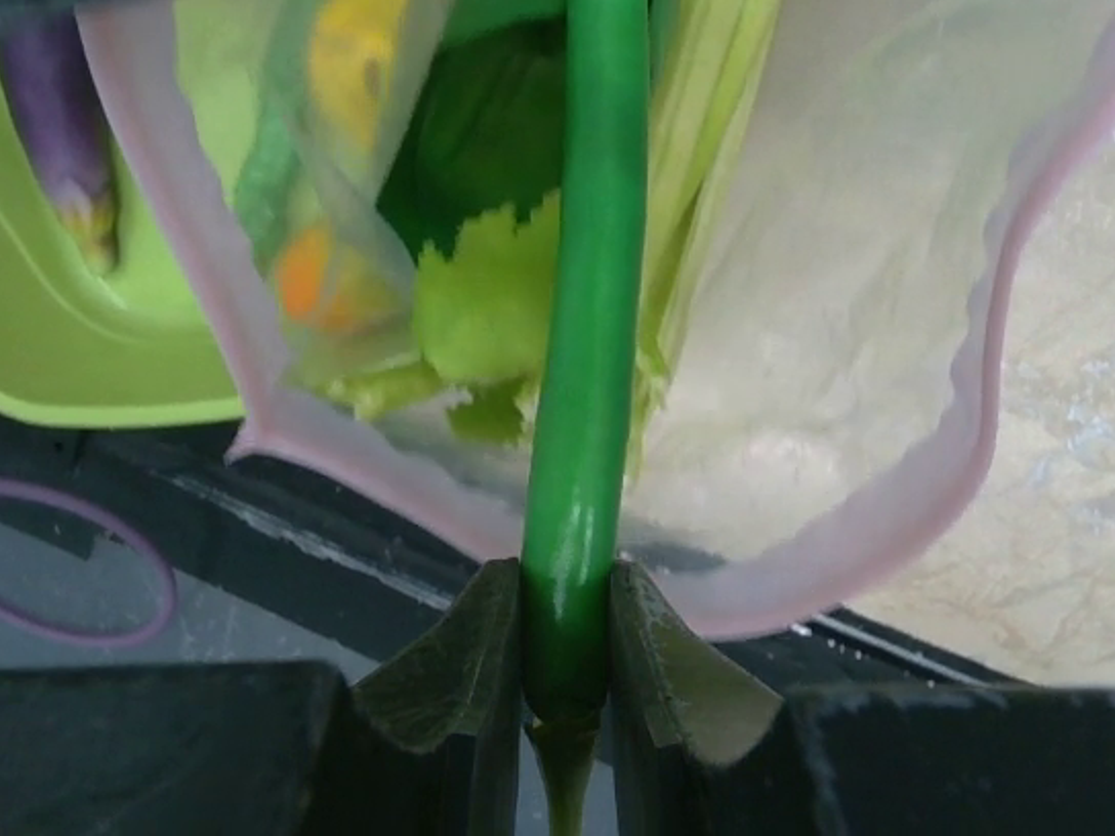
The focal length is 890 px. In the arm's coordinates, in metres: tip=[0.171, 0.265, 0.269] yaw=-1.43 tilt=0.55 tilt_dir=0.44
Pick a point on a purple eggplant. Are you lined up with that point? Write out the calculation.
Purple eggplant: pixel (37, 48)
Going straight down, the gripper lands at: (567, 574)
Offset right in the image ≈ -0.267 m
Offset up in the image ≈ 0.116 m
Image right, in the arm's axes = (cos(yaw), sin(yaw)) = (cos(-1.43), sin(-1.43)) = (0.140, -0.990)
Image up, in the arm's axes = (-sin(yaw), cos(yaw)) = (0.990, 0.140)
Move = offset right * image right + offset up * image up = -0.267 * (0.140, -0.990) + 0.116 * (0.990, 0.140) = (0.077, 0.281) m
New position = tip + move = (0.171, 0.265) + (0.077, 0.281) = (0.248, 0.546) m
Length of the move = sqrt(0.077^2 + 0.281^2) = 0.291 m
Lined up (within 0.02 m)? 0.291 >= 0.02, so no
